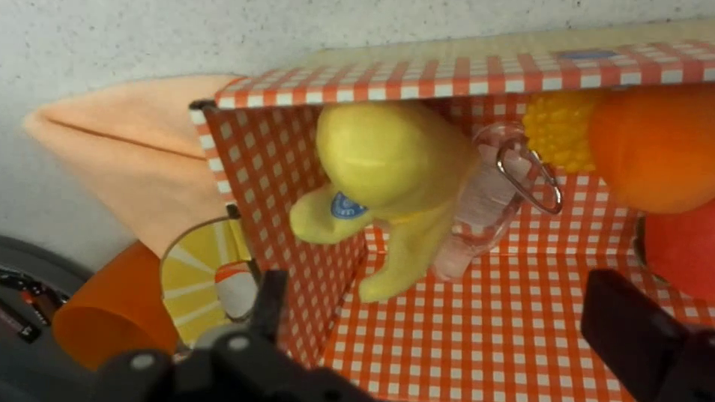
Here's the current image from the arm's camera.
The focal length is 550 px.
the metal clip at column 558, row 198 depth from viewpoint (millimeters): 304
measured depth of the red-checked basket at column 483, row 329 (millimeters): 306
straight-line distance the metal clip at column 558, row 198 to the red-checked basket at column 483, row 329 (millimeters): 82
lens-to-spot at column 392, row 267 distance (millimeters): 225
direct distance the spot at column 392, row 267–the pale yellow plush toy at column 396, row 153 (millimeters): 52
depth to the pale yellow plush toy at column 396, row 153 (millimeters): 197
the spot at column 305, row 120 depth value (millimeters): 269
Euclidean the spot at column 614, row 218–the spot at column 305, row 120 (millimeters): 181
